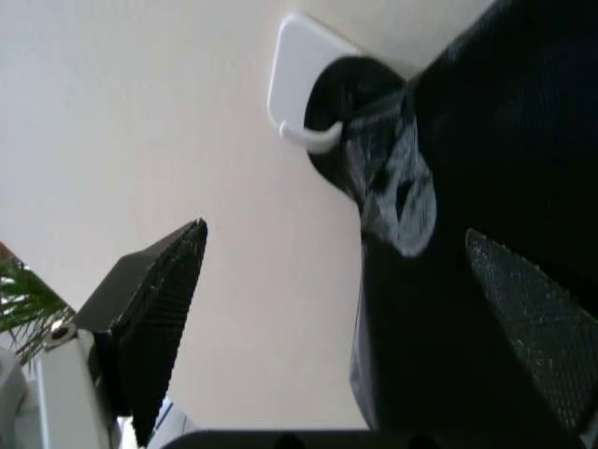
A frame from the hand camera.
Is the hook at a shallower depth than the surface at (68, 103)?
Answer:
Yes.
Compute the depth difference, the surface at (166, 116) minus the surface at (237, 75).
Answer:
Roughly 4.4 cm.
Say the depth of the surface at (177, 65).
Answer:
Roughly 19.8 cm.
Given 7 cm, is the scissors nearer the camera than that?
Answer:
The camera can't see the scissors from here.
